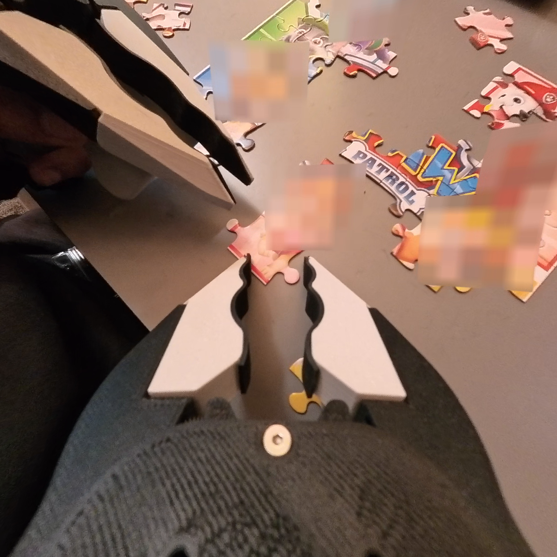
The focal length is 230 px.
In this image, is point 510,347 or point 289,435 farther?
point 510,347

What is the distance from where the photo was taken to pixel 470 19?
0.204 m

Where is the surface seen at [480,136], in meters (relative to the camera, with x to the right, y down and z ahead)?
(0.153, -0.107, 0.176)

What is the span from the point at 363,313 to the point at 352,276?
68 millimetres

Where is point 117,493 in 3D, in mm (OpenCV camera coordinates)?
(-29, 39, 43)

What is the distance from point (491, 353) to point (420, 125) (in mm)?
169

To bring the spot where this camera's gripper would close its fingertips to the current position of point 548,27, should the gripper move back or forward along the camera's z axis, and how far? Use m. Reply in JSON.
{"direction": "forward", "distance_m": 0.047}

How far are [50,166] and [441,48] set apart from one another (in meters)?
0.309

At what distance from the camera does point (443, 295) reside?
148mm

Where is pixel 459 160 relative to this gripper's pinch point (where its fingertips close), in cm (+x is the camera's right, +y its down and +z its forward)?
(13.3, -7.2, 1.9)

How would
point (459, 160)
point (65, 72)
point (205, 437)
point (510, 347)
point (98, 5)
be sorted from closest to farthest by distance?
point (205, 437)
point (65, 72)
point (98, 5)
point (510, 347)
point (459, 160)

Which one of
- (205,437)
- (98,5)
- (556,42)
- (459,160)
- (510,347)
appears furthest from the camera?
(556,42)

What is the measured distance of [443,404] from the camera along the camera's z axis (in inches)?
2.39

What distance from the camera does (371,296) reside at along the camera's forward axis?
15.0 cm

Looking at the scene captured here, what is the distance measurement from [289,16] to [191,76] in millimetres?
110

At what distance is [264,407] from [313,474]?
0.326ft

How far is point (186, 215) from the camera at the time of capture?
0.169 m

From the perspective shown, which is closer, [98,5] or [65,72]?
[65,72]

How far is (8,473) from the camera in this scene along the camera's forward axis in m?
0.103

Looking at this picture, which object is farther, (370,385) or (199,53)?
(199,53)

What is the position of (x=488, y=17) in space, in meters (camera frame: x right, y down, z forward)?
(0.183, -0.228, 0.204)

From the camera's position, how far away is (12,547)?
0.318 feet

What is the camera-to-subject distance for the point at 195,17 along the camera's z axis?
219mm

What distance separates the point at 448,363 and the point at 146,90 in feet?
0.753

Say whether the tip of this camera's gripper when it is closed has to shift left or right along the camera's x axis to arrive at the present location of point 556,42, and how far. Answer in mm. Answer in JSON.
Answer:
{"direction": "right", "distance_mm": 232}

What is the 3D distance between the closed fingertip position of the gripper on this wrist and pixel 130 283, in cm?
10.2

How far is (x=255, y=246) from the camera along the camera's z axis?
16.1 cm
